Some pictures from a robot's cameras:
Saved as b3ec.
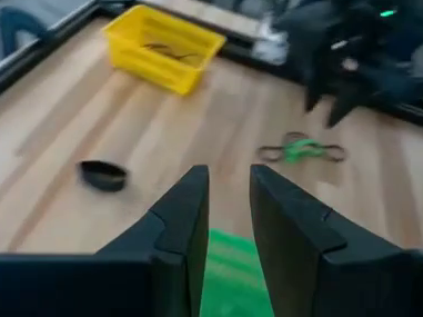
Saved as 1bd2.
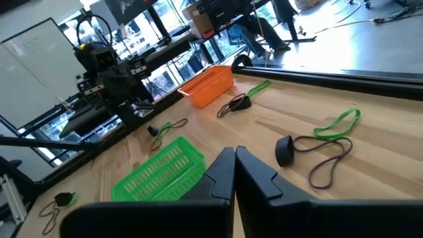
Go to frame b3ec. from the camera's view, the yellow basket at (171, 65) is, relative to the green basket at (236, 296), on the left.
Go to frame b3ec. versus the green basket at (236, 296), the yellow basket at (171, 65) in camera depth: farther
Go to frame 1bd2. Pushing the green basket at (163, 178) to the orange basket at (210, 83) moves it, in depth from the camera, farther
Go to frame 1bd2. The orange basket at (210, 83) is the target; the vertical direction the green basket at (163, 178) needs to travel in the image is up.
